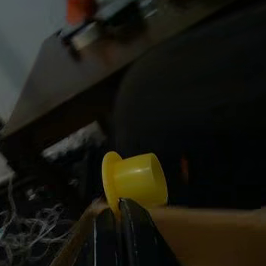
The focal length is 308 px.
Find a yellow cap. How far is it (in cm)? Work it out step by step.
Position in the image: (133, 177)
Endpoints: (103, 185), (163, 173)
Size in pixels = √((163 - 103)² + (185 - 173)²) = 61 px
Physical size ≈ 2.5 cm
Depth = focal length × physical size / size in pixels = 308 × 2.5 / 61 = 12.6 cm
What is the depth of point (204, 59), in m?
0.399
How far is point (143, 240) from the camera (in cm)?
8.1
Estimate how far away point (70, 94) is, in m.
0.601
